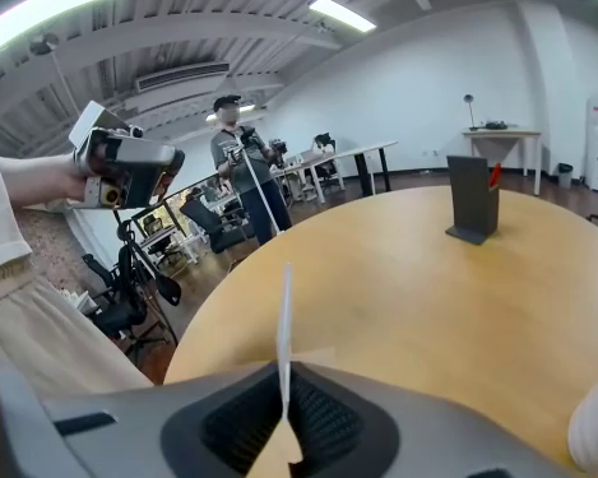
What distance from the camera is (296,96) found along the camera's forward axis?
4.090 metres

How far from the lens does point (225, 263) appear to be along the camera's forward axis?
9.022 ft

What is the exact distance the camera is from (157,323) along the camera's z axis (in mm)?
1659

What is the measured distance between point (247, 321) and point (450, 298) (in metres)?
0.346

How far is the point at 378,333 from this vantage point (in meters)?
0.234

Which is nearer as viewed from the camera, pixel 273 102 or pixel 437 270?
pixel 437 270

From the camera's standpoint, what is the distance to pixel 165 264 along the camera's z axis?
4095 mm

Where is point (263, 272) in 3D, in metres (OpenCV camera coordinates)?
(-0.094, 0.087, 0.494)

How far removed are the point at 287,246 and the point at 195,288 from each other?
229.1 centimetres

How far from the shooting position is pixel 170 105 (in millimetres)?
2656

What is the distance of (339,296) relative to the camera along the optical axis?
32.4cm

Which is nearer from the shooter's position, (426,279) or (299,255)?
(426,279)

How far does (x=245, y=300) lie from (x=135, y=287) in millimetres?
1729

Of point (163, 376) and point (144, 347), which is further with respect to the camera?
point (144, 347)

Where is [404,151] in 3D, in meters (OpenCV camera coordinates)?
(1.992, -1.684, 3.322)

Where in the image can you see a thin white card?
(284, 321)

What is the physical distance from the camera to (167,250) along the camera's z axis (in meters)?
4.194

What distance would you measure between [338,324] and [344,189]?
3.980m
